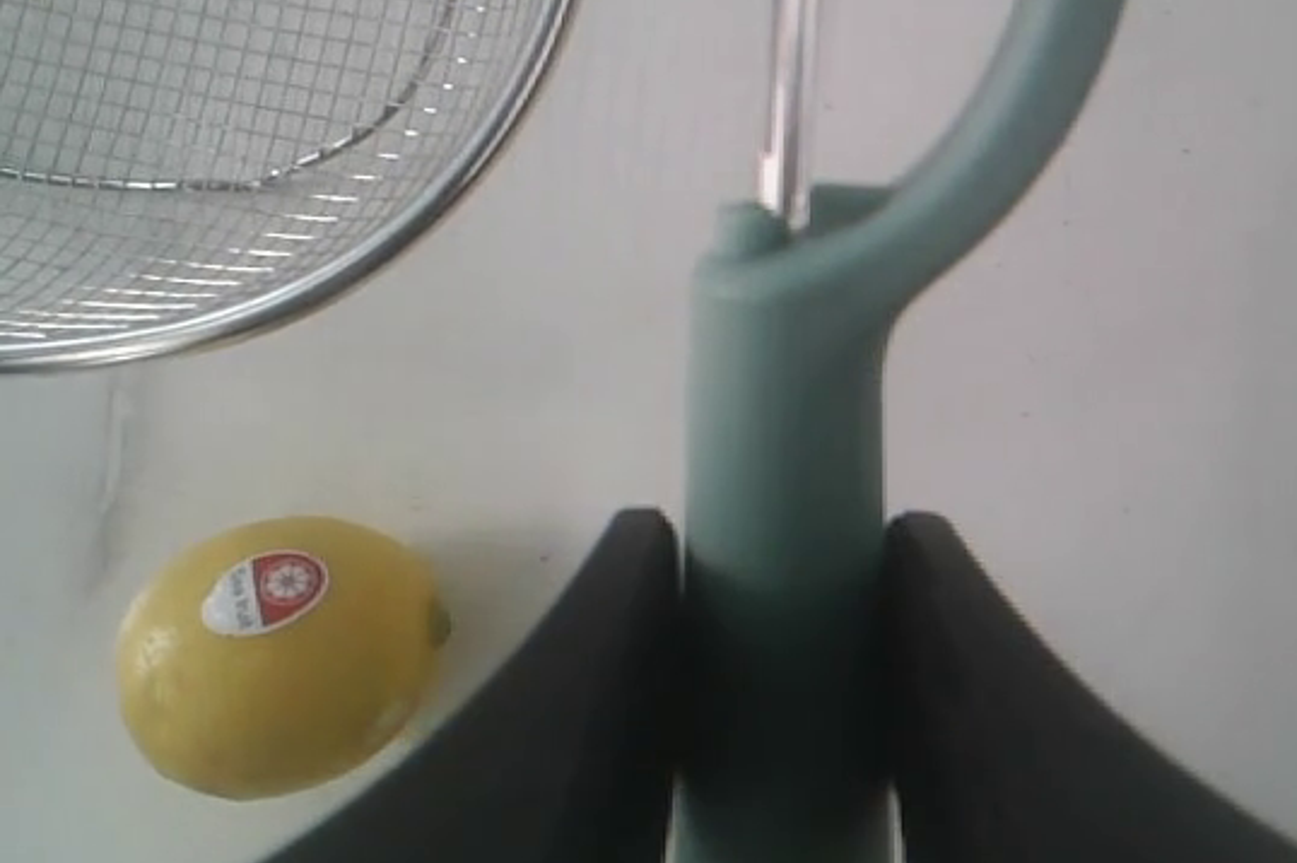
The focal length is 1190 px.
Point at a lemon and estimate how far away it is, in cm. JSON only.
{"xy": [280, 654], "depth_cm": 22.7}
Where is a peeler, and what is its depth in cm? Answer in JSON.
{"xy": [784, 432], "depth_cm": 10.7}
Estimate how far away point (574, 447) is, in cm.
27.9
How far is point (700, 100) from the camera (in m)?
0.280
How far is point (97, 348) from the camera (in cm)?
22.8
